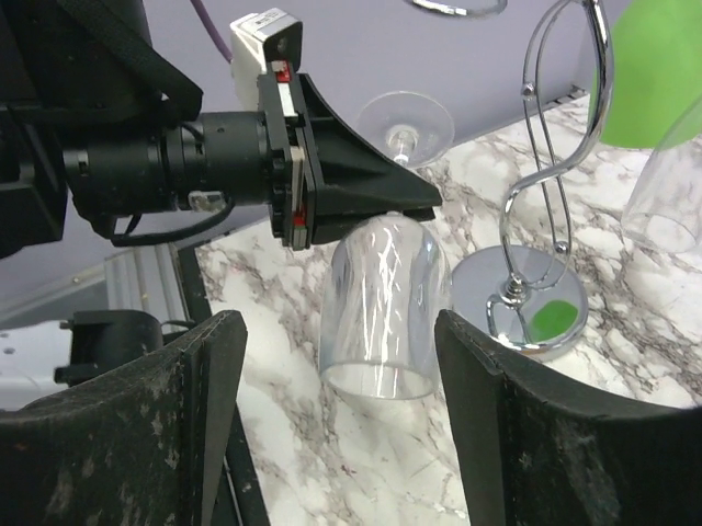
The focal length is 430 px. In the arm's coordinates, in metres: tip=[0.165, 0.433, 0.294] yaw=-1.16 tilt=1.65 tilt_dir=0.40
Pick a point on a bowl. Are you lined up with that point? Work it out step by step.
Bowl: pixel (383, 301)
Spot straight below the gripper: below the picture
Error right in the picture ~ 0.014 m
Error up in the picture ~ 0.050 m
Picture right, in the arm's axes = (cos(yaw), sin(yaw)) = (cos(-1.16), sin(-1.16)) = (0.399, -0.917)
Picture up, in the arm's axes = (-sin(yaw), cos(yaw)) = (0.917, 0.399)
Move = error right * picture right + error up * picture up = 0.014 * (0.399, -0.917) + 0.050 * (0.917, 0.399) = (0.051, 0.007) m
New position = tip + move = (0.165, 0.433) + (0.051, 0.007) = (0.216, 0.440) m
Length of the move = sqrt(0.051**2 + 0.007**2) = 0.051 m
Lined up (within 0.02 m)? 0.051 >= 0.02, so no
